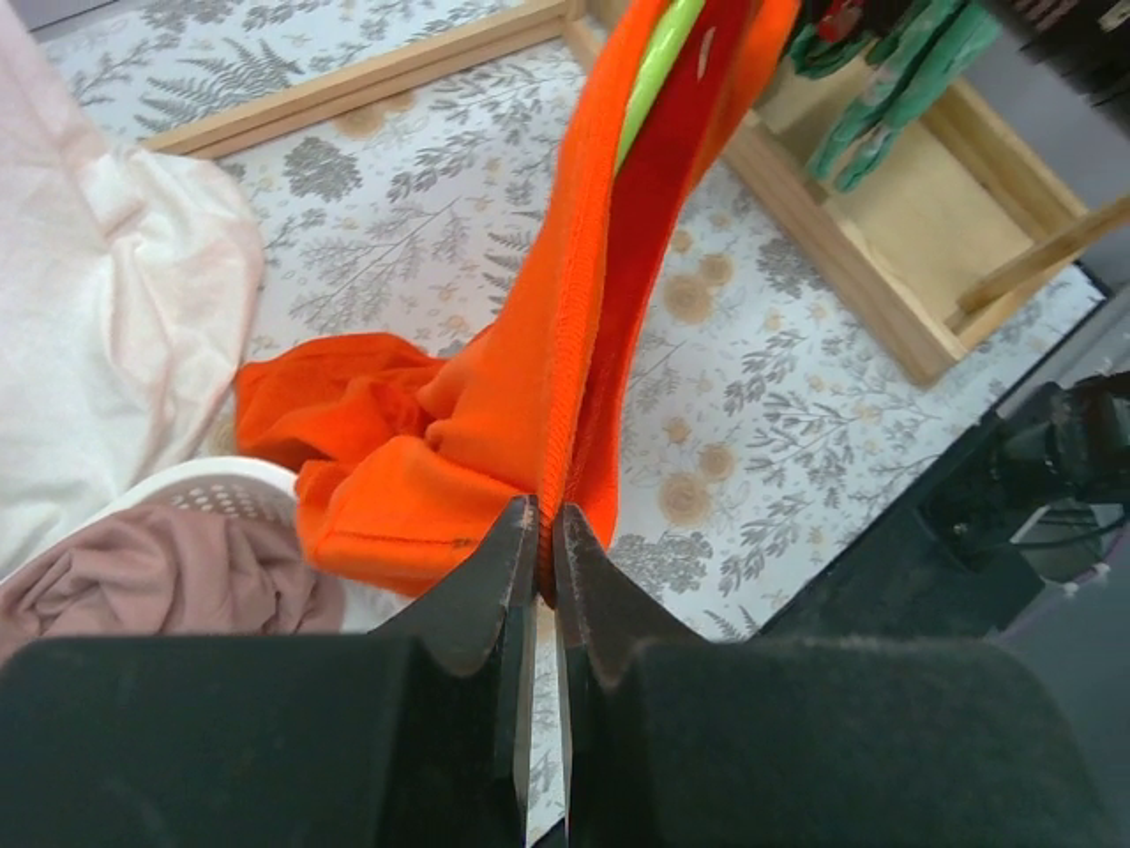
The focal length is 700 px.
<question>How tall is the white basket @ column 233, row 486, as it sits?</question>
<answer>Approximately 90 millimeters</answer>
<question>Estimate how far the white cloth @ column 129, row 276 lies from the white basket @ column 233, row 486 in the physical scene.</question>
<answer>Approximately 177 millimeters</answer>
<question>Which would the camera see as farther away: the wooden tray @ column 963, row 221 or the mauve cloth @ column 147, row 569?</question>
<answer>The wooden tray</answer>
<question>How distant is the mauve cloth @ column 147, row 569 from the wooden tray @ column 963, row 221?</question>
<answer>Approximately 731 millimeters</answer>
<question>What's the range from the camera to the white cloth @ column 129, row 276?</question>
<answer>Approximately 459 millimeters</answer>
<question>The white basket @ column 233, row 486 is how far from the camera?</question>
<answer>Approximately 401 millimeters</answer>
